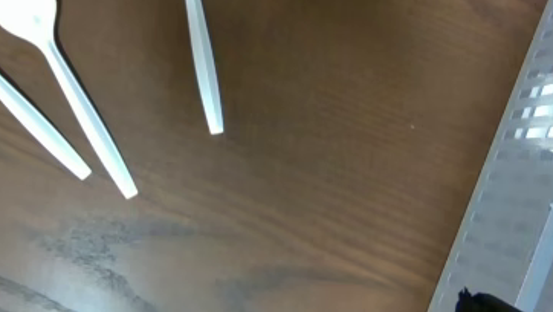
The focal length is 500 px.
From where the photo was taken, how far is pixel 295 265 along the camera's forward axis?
310 millimetres

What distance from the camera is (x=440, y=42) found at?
1.069 feet

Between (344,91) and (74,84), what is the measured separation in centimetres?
16.3

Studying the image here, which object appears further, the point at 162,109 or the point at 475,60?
the point at 475,60

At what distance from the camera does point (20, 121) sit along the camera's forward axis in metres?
0.271

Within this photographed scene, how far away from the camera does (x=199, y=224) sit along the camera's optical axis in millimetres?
297

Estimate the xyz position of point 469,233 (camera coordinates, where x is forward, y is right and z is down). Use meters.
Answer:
(0.318, 0.116, 0.047)

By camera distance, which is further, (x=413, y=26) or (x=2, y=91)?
(x=413, y=26)

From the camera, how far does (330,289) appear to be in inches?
12.39

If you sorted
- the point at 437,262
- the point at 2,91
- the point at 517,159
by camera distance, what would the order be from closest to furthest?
1. the point at 2,91
2. the point at 517,159
3. the point at 437,262

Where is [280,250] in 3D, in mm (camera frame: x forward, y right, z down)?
(308, 1, 57)

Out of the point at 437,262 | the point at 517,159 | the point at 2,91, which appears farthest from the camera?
the point at 437,262

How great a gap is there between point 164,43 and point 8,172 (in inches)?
4.67

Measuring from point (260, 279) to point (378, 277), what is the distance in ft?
0.244

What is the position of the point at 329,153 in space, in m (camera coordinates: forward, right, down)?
(0.312, 0.031, -0.002)

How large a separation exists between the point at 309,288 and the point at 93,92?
17.6 cm

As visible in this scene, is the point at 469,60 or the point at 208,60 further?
the point at 469,60

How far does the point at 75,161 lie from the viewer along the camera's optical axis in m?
0.279

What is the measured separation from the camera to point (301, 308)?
31.1cm

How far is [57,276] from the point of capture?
0.920 feet

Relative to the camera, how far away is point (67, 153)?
0.278 m

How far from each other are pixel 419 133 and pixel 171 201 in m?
0.160
